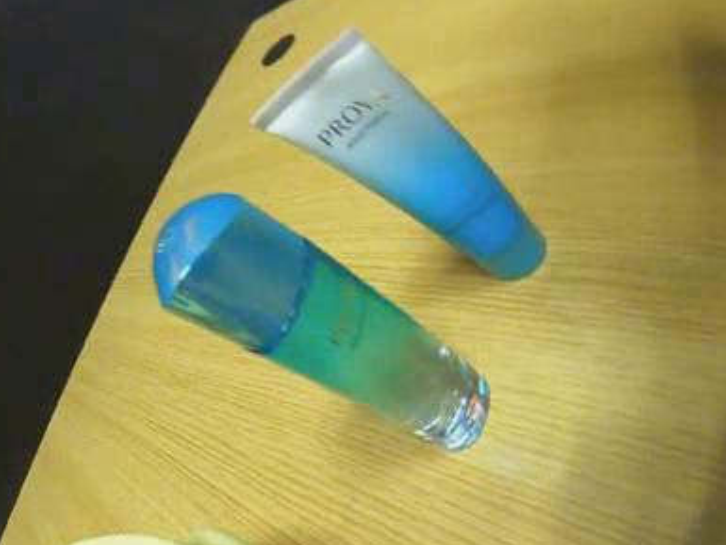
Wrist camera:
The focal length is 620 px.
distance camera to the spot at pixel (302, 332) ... 168mm
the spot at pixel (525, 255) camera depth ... 248mm
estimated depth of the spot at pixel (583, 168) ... 268mm
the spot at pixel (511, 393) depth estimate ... 233mm
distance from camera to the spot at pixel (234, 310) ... 156mm
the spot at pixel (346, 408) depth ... 296mm
